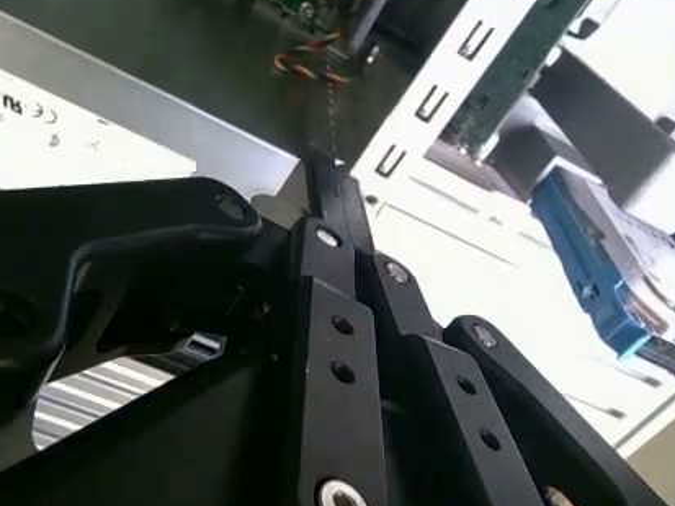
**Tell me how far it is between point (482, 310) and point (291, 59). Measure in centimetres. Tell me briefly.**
About 25.3 cm.

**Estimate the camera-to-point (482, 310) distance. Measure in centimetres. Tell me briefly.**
I'd estimate 46.6 cm.

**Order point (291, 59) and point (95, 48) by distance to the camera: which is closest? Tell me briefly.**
point (95, 48)

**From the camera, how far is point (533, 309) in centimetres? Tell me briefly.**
46.8 cm, roughly.

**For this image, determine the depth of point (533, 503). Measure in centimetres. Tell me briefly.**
Looks like 7.7 cm.

